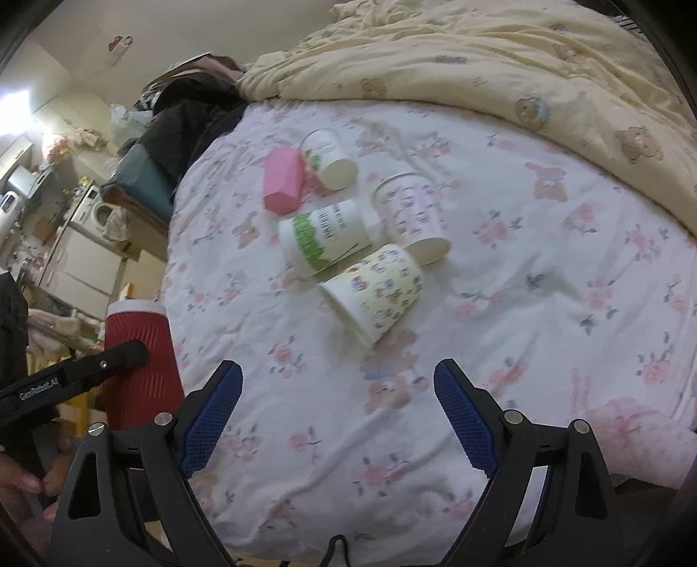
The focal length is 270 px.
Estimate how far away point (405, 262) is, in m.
0.211
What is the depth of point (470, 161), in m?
0.267
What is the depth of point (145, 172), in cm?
50.2
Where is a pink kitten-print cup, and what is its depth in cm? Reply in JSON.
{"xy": [407, 203], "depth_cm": 22.3}
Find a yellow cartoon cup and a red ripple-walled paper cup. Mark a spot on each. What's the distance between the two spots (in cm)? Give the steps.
Yellow cartoon cup: pixel (371, 294), depth ≈ 20.0 cm
Red ripple-walled paper cup: pixel (148, 391), depth ≈ 14.9 cm
Difference across the image ≈ 17.7 cm
Depth difference = 20.0 − 14.9 = 5.1 cm
Straight-line distance = √(difference across the image² + depth difference²) = √(17.7² + 5.1²) = 18.4 cm
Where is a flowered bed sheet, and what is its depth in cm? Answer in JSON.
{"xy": [562, 296], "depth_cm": 17.1}
